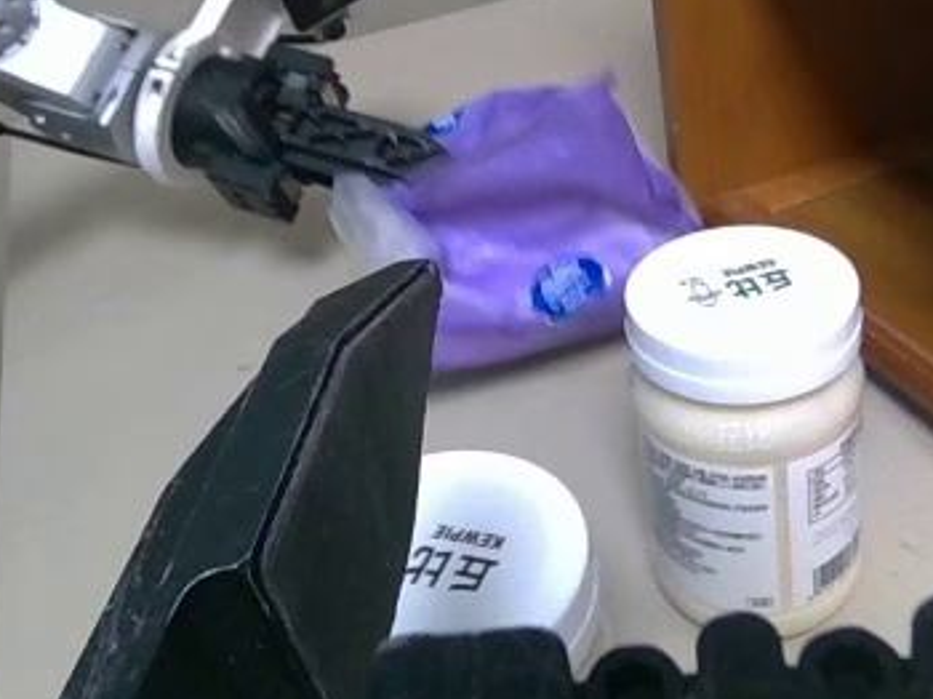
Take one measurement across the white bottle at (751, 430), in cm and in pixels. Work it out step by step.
Actual span ~ 4.8 cm
Endpoints: (641, 430), (857, 430)
Apparent span = 857 - 641 = 216 px
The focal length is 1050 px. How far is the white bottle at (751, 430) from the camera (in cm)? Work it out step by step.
Depth = focal length * actual span / apparent span = 1050 * 4.8 / 216 = 23.3 cm
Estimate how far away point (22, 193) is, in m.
0.489
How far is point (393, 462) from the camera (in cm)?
9.2
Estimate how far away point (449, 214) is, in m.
0.353
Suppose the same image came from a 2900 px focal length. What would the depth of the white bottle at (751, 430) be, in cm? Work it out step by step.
Depth = focal length * actual span / apparent span = 2900 * 4.8 / 216 = 64.4 cm
